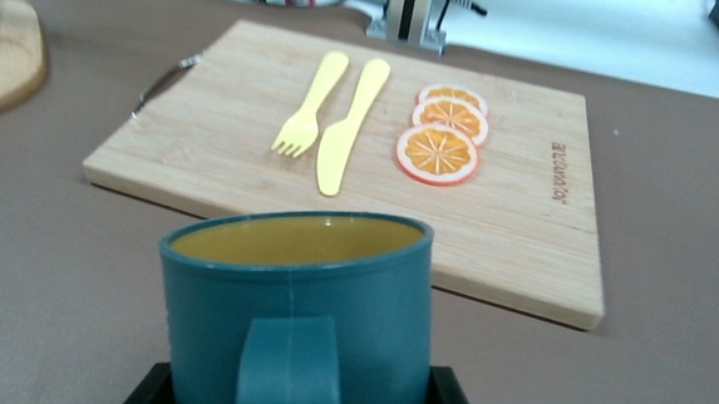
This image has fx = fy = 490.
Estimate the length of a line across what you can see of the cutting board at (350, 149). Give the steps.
True span: about 32.1 cm
Edges: (159, 97), (593, 215)
Span in pixels = sqrt((593 - 159)^2 + (215 - 97)^2) = 450 px
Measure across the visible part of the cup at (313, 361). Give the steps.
True span: about 6.9 cm
Edges: (171, 361), (429, 361)
Span in pixels = 429 - 171 = 258 px
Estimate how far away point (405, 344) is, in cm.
12.1
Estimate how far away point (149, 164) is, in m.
0.318
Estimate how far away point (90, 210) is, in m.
0.309
